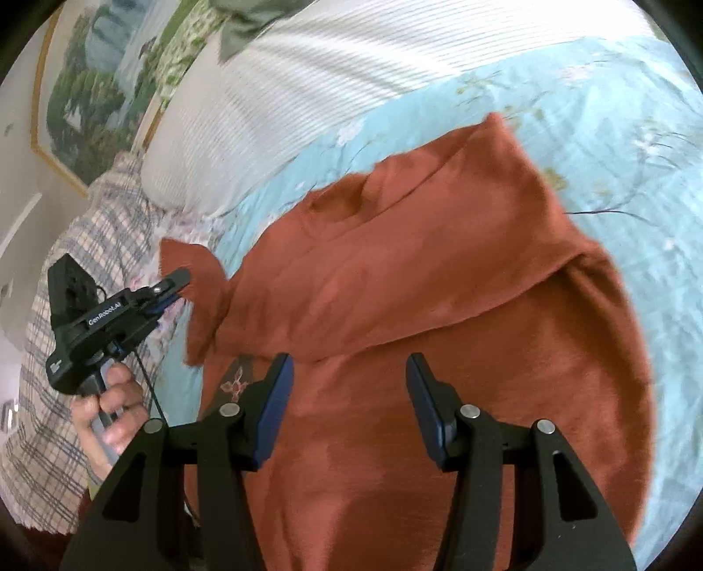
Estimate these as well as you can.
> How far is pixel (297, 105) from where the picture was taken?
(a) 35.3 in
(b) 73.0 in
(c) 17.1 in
(c) 17.1 in
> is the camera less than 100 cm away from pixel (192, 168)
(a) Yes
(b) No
(a) Yes
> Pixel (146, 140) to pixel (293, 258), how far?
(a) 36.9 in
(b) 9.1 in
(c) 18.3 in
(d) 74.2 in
(a) 36.9 in
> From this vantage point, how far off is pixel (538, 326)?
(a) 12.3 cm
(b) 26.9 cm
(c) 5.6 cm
(a) 12.3 cm
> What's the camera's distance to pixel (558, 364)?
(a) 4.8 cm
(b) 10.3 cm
(b) 10.3 cm
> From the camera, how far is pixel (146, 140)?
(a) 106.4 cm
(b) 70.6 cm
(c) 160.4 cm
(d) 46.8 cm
(b) 70.6 cm
